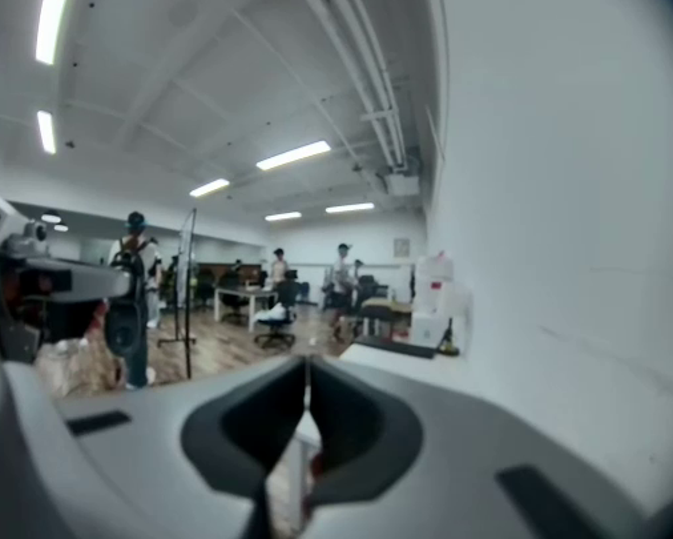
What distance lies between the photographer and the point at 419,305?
5.381 feet

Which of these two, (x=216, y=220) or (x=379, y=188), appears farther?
(x=216, y=220)

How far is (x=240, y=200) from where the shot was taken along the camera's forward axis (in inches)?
220.01

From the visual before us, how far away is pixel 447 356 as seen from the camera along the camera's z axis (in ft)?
3.06

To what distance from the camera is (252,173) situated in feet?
13.43

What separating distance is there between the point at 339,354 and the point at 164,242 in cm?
570.2

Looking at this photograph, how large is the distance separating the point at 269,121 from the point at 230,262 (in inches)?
193.21

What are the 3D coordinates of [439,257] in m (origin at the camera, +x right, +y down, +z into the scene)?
(0.837, -0.090, 1.541)

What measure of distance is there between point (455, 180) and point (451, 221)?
40.4cm

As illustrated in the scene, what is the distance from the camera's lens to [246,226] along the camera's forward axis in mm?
6108

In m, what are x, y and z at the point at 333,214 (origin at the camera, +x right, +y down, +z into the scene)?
(-0.088, -1.794, 6.359)

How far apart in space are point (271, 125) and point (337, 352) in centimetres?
382.7

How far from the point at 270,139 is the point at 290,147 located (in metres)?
0.42

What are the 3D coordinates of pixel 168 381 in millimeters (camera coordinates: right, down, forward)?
(-1600, 1137, 1394)

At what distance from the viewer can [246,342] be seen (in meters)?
2.84

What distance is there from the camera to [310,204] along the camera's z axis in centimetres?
567.8

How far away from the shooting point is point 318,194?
18.032ft

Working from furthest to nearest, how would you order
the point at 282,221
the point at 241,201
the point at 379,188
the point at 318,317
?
1. the point at 282,221
2. the point at 241,201
3. the point at 318,317
4. the point at 379,188

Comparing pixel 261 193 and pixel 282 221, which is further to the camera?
pixel 282 221

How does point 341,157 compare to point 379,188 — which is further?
point 379,188

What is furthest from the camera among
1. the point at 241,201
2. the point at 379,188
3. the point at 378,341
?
the point at 241,201

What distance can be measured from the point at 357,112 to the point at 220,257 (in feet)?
19.04

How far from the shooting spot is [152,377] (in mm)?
1293
